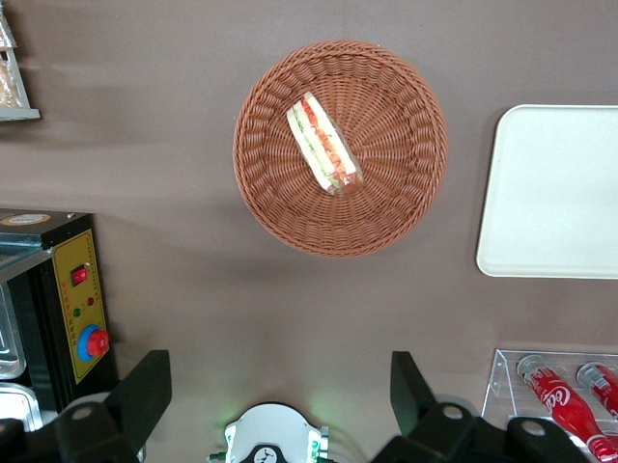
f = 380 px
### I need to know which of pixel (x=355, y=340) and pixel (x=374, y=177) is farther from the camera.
Pixel (x=355, y=340) is the more distant one.

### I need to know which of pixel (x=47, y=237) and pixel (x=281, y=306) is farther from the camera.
Pixel (x=281, y=306) is the more distant one.

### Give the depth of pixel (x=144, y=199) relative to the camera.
Its depth is about 23.6in.

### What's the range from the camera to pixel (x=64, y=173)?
23.2in.

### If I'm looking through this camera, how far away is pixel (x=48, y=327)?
20.9in.

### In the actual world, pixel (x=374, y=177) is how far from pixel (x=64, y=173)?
It comes to 19.2in.

